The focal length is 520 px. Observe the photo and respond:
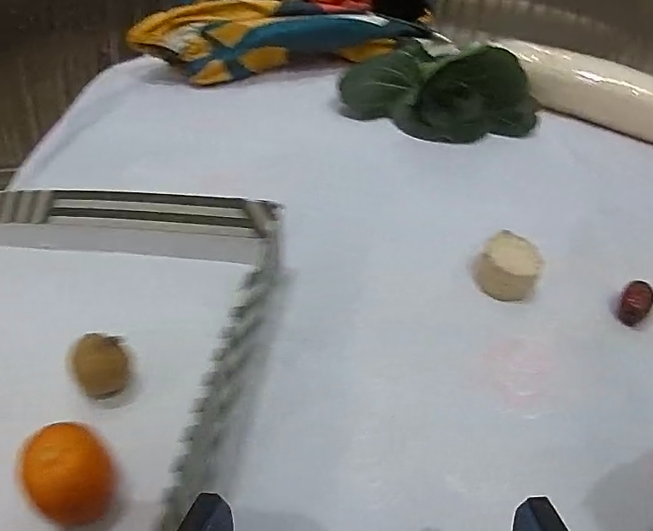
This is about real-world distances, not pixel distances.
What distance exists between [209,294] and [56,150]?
248mm

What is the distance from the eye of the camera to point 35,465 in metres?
0.136

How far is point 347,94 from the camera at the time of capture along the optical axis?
40.2 centimetres

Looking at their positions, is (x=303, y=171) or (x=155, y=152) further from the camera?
(x=155, y=152)

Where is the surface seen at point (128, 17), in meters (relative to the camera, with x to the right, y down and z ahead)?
(-0.279, -0.363, 0.649)

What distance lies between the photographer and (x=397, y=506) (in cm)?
16.1

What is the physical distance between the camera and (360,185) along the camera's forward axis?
32.3cm

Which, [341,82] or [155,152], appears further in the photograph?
[341,82]

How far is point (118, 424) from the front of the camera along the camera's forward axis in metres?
0.180

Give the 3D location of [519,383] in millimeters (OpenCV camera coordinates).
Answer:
(81, 48, 205)

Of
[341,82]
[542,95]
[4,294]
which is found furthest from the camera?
[542,95]

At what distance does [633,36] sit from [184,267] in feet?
2.210

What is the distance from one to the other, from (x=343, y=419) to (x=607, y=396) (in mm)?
118

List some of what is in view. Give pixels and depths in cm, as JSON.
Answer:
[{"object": "striped-rim tray", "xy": [225, 369], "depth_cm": 17.0}, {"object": "long white radish", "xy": [633, 97], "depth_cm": 42.9}, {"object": "colourful cloth", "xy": [285, 17], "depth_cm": 46.7}]

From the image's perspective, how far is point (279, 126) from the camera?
1.281 feet

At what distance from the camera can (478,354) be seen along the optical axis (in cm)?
21.7

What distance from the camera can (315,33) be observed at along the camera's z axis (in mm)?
468

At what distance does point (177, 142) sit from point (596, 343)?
30.7cm
